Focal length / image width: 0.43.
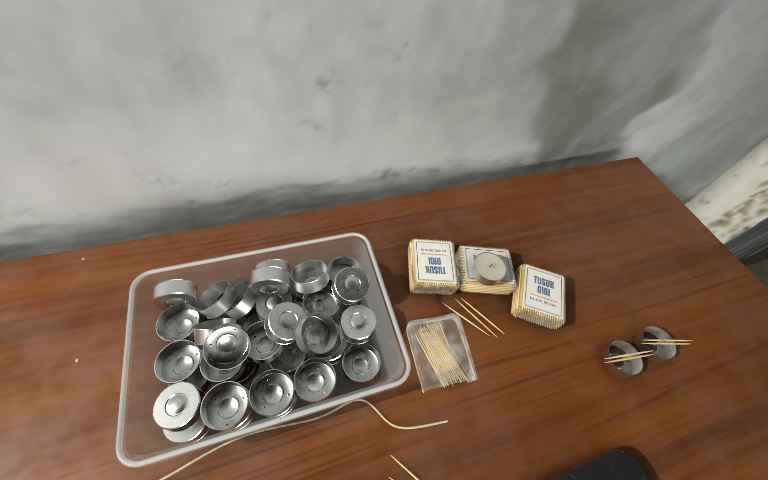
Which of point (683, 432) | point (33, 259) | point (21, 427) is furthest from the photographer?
point (33, 259)

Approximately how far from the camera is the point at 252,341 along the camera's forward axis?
34.4cm

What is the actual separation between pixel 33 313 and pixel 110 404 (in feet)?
0.451

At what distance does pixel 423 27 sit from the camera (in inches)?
13.36

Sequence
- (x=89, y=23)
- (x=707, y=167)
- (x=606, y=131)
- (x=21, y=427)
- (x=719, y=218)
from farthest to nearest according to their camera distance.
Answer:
(x=719, y=218)
(x=707, y=167)
(x=606, y=131)
(x=21, y=427)
(x=89, y=23)

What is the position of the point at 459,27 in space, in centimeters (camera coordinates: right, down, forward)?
(7.7, -21.5, 35.1)

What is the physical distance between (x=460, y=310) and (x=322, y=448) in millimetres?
205

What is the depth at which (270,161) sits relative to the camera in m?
0.416

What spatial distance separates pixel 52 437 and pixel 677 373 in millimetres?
631

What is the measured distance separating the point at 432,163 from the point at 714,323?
1.370 ft

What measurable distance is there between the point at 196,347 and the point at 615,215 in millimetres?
587

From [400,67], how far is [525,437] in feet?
1.305

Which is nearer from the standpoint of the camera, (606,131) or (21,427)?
(21,427)

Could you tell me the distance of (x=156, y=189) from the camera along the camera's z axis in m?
0.400

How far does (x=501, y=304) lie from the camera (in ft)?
1.382

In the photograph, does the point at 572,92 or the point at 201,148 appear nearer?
the point at 201,148

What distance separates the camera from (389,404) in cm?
34.4

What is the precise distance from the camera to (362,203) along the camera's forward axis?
19.16 inches

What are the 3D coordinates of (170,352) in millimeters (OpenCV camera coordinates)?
(-203, 107, 330)

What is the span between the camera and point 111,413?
31.4cm

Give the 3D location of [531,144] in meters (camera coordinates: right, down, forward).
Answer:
(0.232, -0.150, 0.543)

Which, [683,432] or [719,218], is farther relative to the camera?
[719,218]

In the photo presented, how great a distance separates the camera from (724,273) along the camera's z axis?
0.488 meters
